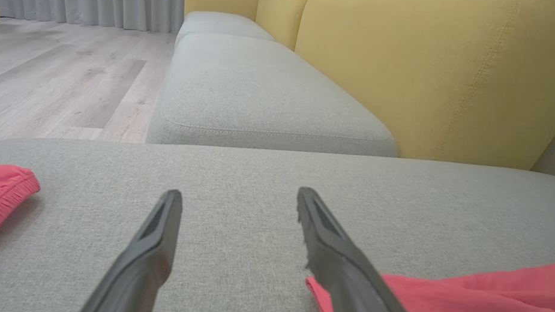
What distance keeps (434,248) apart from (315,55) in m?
1.153

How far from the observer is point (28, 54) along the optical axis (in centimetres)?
185.6

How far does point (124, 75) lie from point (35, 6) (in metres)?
2.311

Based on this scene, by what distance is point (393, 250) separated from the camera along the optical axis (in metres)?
0.288

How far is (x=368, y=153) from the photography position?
68.3 cm

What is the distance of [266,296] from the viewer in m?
0.218

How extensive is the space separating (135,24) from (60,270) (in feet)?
12.291

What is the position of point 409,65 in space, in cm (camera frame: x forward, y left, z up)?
(76.5, -31.7, 21.8)

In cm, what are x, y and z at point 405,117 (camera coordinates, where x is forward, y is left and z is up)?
(76.3, -30.8, 9.3)

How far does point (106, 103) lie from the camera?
1.374 metres

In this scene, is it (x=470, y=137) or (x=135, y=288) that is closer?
(x=135, y=288)

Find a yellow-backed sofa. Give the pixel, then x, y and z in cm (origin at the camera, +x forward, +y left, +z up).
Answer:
(441, 58), at (67.8, -34.7, 20.7)

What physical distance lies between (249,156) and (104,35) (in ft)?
10.417

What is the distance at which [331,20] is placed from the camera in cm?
120.8

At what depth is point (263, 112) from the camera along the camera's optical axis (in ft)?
2.101

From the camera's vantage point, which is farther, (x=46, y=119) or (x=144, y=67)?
(x=144, y=67)

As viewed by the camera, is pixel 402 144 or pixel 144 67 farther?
pixel 144 67

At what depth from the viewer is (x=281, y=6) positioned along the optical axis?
6.093 feet
